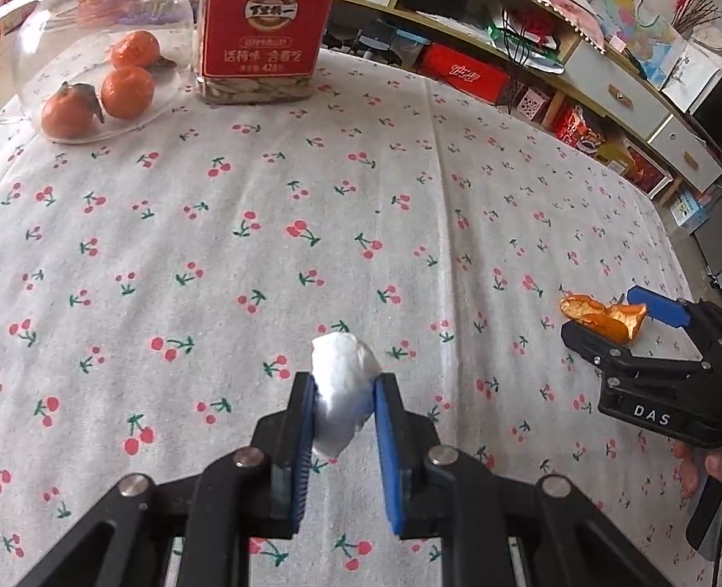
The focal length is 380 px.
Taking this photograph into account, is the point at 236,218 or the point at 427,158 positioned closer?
the point at 236,218

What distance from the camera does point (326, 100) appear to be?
25.9 cm

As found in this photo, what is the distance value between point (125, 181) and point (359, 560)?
223 mm

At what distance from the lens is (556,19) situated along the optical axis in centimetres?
81.4

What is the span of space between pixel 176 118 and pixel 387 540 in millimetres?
268

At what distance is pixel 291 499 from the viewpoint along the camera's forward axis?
0.209 feet

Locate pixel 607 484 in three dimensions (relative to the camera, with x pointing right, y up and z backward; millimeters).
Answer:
(158, -120, -178)

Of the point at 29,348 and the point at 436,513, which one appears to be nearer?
the point at 436,513

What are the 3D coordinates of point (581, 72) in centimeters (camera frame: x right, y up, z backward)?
(69.0, 67.7, -86.8)

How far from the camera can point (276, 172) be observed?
20.8 cm

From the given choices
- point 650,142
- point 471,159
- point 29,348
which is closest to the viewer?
point 29,348

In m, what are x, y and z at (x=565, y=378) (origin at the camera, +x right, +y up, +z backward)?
(0.128, -0.053, -0.207)

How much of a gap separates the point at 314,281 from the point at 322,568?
13.1cm

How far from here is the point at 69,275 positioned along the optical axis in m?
0.142

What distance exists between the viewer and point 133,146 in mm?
189

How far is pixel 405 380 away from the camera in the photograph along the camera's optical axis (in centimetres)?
17.0

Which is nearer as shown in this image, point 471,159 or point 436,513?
point 436,513

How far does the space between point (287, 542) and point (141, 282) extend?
5.10 inches

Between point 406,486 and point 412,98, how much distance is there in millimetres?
311

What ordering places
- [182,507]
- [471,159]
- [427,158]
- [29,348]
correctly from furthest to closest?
[471,159], [427,158], [29,348], [182,507]

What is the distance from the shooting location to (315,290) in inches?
7.06

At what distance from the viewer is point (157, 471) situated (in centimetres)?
11.9

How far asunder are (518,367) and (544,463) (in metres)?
0.058
